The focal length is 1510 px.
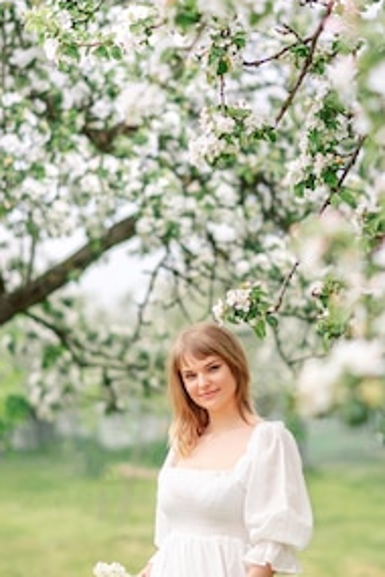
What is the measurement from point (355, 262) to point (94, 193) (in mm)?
6989

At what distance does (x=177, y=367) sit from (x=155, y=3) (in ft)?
4.85

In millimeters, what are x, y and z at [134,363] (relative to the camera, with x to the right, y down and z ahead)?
(-502, 652, 13086)

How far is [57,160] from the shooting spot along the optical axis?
33.0ft

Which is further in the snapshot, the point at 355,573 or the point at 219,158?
the point at 355,573

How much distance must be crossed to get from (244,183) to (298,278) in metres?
0.81

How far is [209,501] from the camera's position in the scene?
5.92 meters

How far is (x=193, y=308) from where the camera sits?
2192 centimetres

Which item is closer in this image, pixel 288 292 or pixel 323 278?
pixel 323 278

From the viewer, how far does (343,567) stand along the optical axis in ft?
74.3

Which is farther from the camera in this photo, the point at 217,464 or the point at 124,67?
the point at 124,67

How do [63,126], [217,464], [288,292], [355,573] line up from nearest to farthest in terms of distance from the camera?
[217,464] < [63,126] < [288,292] < [355,573]

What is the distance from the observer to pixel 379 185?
3.86 meters

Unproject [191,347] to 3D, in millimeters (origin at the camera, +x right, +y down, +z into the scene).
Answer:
(-4, 238, 6090)

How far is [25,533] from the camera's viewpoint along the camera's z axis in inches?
1023

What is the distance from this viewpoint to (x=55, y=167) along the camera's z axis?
10.1 metres

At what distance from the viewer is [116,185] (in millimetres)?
10387

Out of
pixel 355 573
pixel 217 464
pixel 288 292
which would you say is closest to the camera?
pixel 217 464

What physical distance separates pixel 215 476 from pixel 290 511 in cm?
40

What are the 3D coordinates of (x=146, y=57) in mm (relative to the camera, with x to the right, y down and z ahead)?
(-304, -1543, 10106)

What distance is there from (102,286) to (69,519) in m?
16.8

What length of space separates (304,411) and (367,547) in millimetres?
22258

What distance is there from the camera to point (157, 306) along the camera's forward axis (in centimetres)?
1256
